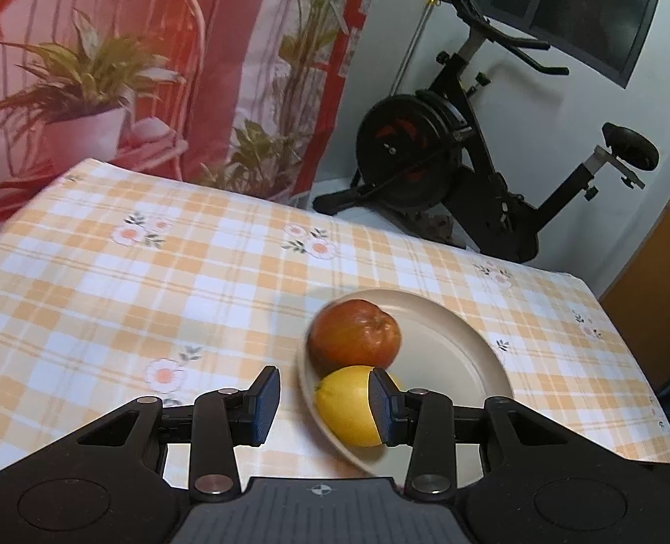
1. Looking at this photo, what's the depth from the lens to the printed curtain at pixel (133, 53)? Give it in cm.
I'd say 41.7 cm.
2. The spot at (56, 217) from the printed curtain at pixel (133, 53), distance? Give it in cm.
approx 27.9 cm
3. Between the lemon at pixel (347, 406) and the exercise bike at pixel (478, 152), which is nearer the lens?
The lemon is the nearer one.
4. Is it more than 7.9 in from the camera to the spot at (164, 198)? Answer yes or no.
yes
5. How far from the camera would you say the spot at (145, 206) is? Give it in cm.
The camera is 38.8 cm from the spot at (145, 206).
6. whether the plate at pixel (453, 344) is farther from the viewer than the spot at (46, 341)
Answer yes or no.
yes
